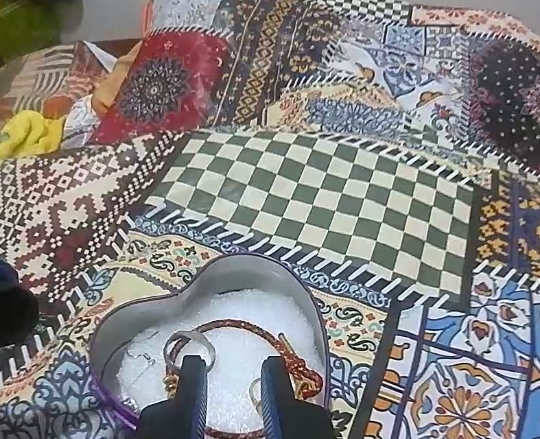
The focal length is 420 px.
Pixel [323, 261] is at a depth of 9.4 inches.
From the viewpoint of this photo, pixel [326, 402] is 5.9 inches away.
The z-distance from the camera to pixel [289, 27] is 23.3 inches.
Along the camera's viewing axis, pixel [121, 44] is 35.9 inches out.
